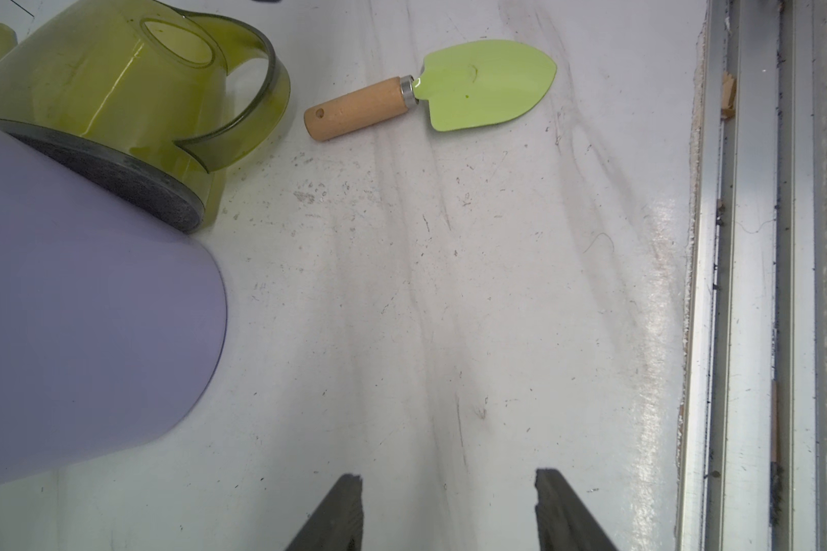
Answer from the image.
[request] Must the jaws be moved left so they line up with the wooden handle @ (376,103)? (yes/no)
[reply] yes
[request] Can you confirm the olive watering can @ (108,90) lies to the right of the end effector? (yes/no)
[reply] no
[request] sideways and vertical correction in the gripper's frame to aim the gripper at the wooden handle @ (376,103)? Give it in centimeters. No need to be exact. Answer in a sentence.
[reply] The alignment correction needed for the wooden handle @ (376,103) in the tool frame is 4 cm to the left and 9 cm up.
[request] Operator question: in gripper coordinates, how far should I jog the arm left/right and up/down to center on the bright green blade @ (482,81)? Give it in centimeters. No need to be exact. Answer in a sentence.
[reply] To center the bright green blade @ (482,81) on the tool axis, the gripper moves 3 cm to the right and 10 cm up.
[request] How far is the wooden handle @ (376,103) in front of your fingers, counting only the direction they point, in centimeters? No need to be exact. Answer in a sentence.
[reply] To be level with the wooden handle @ (376,103), the gripper must still advance 21 cm.
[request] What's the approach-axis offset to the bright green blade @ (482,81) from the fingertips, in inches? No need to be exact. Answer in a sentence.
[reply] Ignoring sideways offset, the bright green blade @ (482,81) is ahead of the fingertips along the gripper's pointing direction by 8 in.
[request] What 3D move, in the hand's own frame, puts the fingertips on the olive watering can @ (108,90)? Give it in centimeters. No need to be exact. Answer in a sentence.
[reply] Measured from the fingertips in the tool frame, the olive watering can @ (108,90) lies 19 cm to the left, 10 cm up and 16 cm forward.
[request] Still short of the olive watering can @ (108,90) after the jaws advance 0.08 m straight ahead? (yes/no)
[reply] yes
